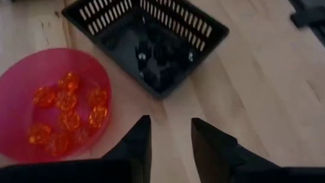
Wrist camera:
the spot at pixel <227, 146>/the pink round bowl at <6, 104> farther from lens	The pink round bowl at <6, 104>
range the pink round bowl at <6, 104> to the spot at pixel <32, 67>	4.7 cm
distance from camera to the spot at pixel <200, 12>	21.9 cm
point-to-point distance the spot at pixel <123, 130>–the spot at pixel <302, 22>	28.9 cm
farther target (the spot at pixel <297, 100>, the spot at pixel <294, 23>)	The spot at pixel <294, 23>
